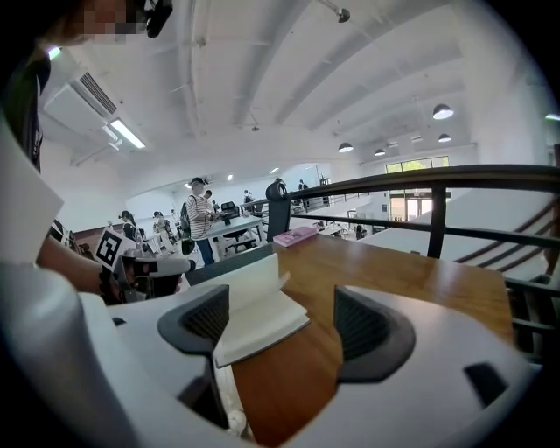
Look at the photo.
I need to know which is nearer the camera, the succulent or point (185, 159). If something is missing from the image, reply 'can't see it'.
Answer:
can't see it
notebook visible?
Answer:
Yes.
What's the depth to point (215, 125), in metres? Roughly is fine.
Answer:
3.1
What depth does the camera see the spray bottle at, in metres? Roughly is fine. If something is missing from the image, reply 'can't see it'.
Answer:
can't see it
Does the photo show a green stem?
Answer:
No.
